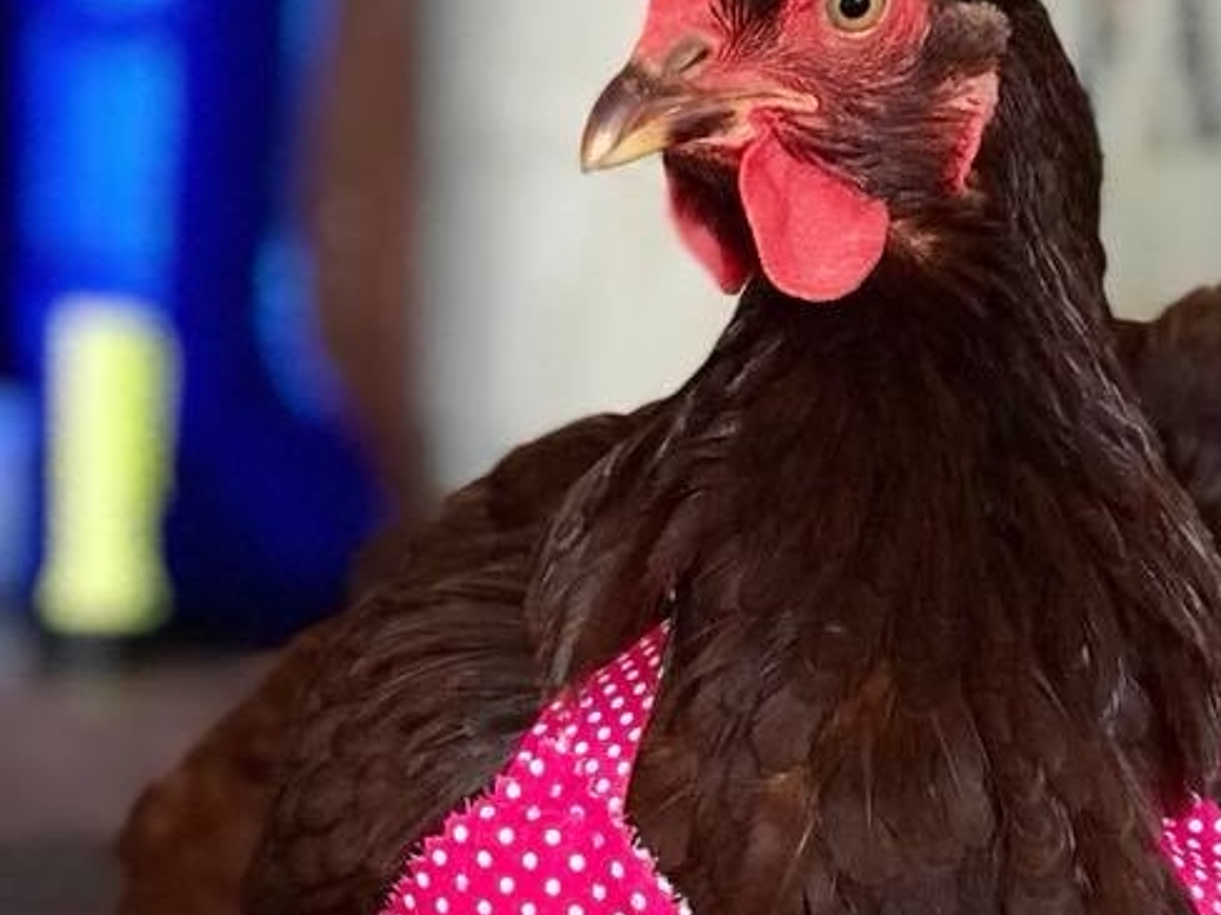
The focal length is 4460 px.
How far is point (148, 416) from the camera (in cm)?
234.2
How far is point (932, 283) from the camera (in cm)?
84.1
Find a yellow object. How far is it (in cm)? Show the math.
Pixel: (106, 466)
Opposite edges: (101, 638), (111, 296)
Size in the image = sqrt((111 - 101)**2 + (638 - 296)**2) = 342 px
Physical size ~ 18.2 cm
Distance = focal length * physical size / size in the image = 4460 * 18.2 / 342 = 237.3 cm
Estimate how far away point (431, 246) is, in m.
2.428
